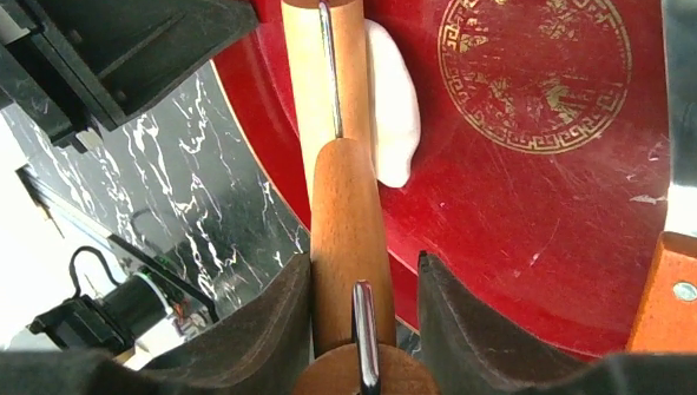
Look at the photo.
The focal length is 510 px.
Quick check: how far is point (83, 136) from the dough seen at (396, 110)?
about 5 inches

Please compute the straight-line distance between point (594, 180) and point (433, 147).
about 3 inches

Distance of point (118, 201) from the lens?
about 22 inches

Next: depth of point (403, 248) minus depth of point (433, 147).
about 2 inches

